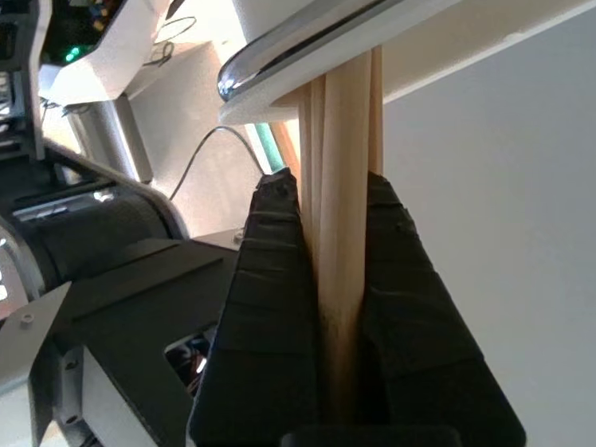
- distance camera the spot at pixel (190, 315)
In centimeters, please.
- 46.0 centimeters
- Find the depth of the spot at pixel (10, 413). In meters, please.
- 0.386 meters
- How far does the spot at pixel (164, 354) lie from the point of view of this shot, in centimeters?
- 42.8 centimeters
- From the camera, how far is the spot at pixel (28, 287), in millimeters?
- 456 millimeters
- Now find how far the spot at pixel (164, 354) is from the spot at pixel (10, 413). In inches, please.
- 4.8 inches
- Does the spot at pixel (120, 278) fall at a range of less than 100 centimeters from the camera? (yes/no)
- Yes
